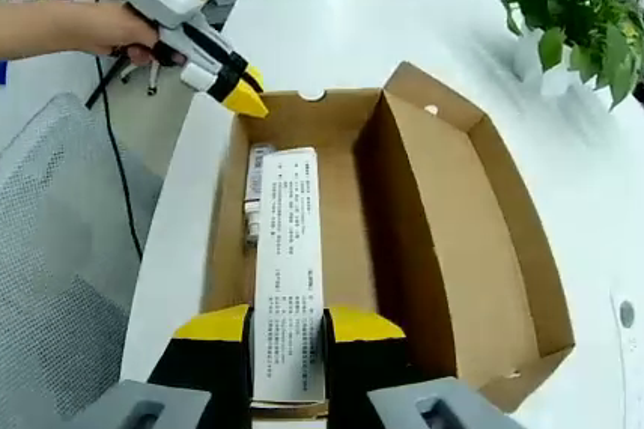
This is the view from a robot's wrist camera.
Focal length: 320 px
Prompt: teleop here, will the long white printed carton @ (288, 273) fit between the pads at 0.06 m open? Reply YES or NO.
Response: YES.

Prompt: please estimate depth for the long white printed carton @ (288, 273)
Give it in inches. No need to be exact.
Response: 5

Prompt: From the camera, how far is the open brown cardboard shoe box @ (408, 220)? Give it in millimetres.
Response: 250

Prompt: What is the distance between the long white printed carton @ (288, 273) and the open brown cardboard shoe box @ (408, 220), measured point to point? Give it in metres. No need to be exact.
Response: 0.16

